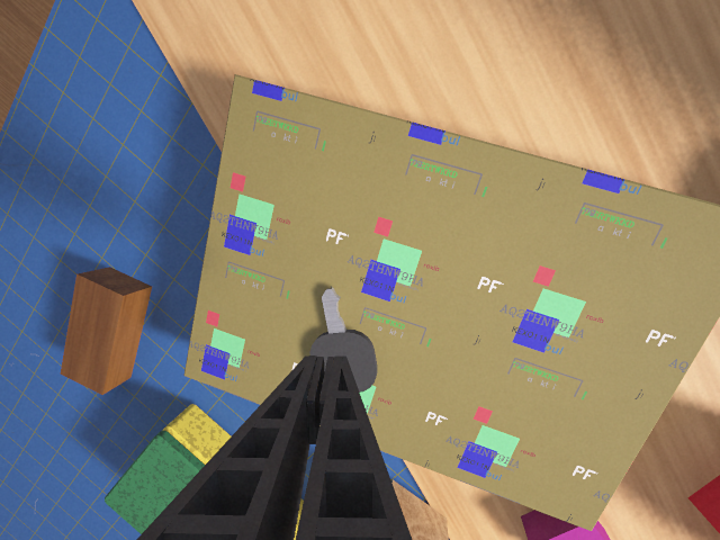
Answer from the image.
In terms of depth, which comes first from the camera: the key at [345, 344] or the block at [105, 329]?
The key

What depth would a depth sensor at the camera report for the box at [456, 291], in mm? A rough figure will do.
131mm

does the camera sit more than 300mm from the spot at pixel [248, 62]
Answer yes or no.
No

How far does the camera sit from the spot at pixel [69, 348], in mm? A rough figure will do.
181mm

Checking: how far is the spot at pixel [338, 57] from my camera right now, in mm? A rough figure will do.
144mm

distance from camera to the spot at pixel [293, 199], in mm? A rough figure will do.
135mm

In this image, which is closer: the spot at pixel [240, 70] or the spot at pixel [631, 362]?
The spot at pixel [631, 362]

